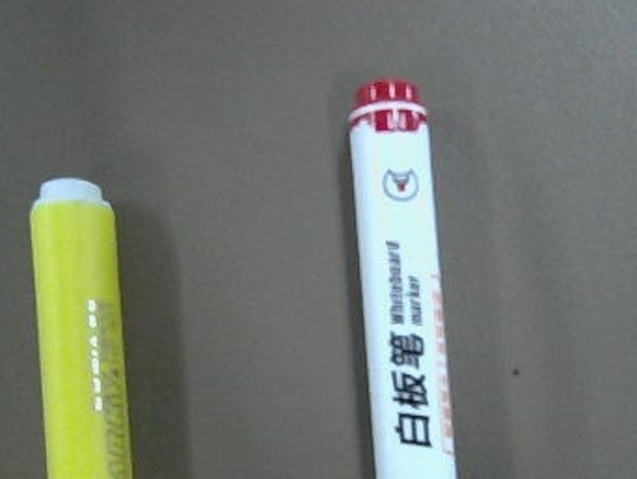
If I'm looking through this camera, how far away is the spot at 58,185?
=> Approximately 6.8 inches.
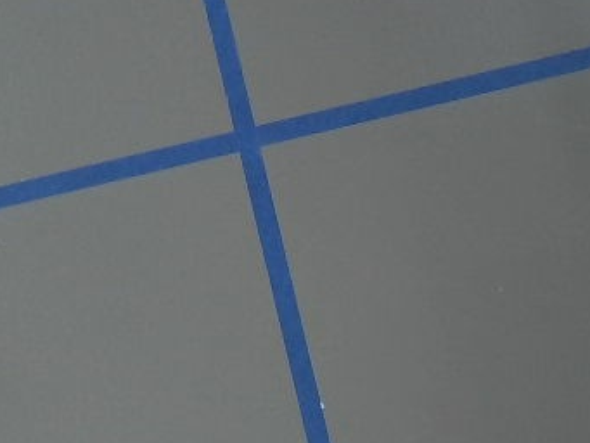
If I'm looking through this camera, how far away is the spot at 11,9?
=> Approximately 15.9 inches.
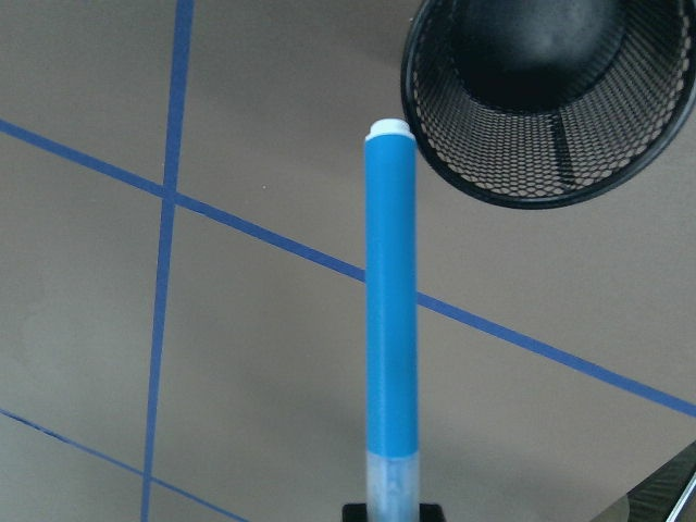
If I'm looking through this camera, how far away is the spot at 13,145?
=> Approximately 14.4 inches.
